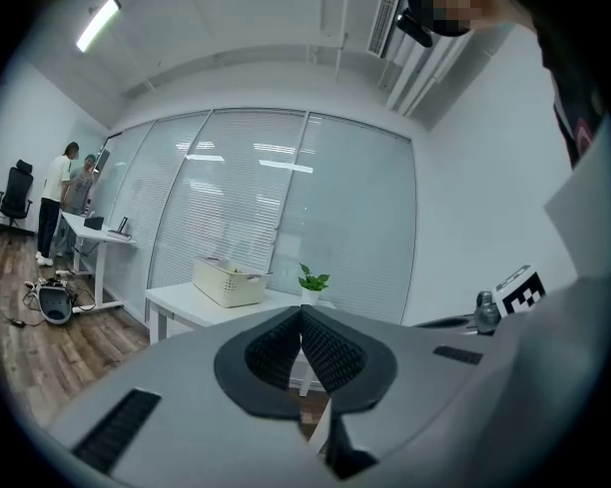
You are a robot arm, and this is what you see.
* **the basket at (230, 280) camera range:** 513 mm.
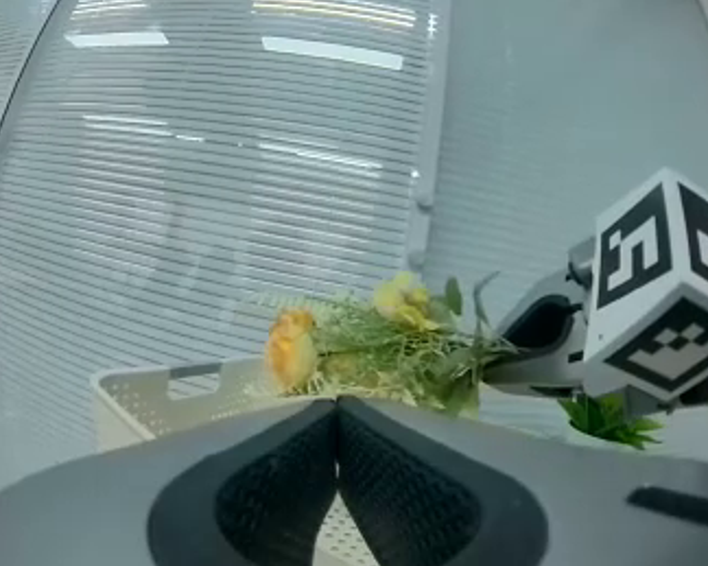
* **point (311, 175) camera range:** 590 mm.
